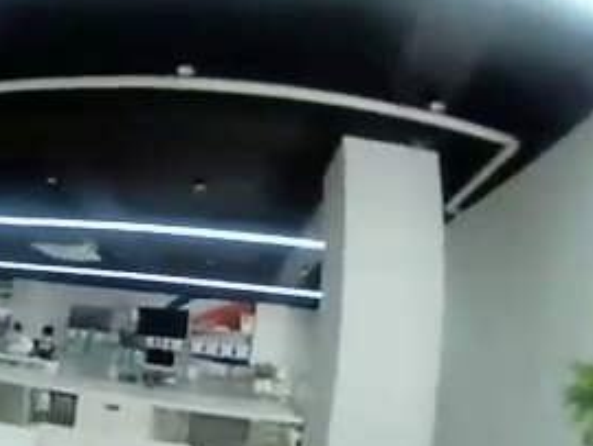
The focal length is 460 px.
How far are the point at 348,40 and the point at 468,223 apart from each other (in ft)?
6.327

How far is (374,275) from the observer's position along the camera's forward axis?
3098mm

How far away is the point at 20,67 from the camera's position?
8.044ft

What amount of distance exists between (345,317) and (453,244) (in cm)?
146.5

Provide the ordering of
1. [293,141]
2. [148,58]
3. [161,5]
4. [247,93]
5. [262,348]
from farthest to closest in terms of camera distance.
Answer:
[262,348], [293,141], [247,93], [148,58], [161,5]

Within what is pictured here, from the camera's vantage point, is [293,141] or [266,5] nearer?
[266,5]

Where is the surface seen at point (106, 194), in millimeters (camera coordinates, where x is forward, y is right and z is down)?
(3915, -1689, -293)

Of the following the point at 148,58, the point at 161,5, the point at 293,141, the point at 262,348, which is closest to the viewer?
the point at 161,5

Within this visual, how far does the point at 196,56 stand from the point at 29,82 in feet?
3.649

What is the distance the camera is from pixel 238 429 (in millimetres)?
2942

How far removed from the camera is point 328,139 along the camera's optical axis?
334.0 centimetres

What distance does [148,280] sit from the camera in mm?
4403

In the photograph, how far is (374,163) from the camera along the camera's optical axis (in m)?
3.379

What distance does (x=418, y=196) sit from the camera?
3.372 metres

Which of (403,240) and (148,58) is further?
(403,240)

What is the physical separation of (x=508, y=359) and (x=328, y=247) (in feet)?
5.060

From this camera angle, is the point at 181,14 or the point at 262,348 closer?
the point at 181,14

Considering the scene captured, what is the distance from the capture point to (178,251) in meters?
4.559

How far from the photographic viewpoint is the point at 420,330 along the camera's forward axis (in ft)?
9.801

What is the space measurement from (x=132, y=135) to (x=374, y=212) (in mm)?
1832

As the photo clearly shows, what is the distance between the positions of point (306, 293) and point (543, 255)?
100.74 inches

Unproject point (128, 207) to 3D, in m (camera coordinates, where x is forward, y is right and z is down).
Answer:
(4.130, -1.560, -0.169)

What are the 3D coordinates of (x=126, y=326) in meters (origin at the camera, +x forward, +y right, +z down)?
(4.142, -1.632, 0.990)
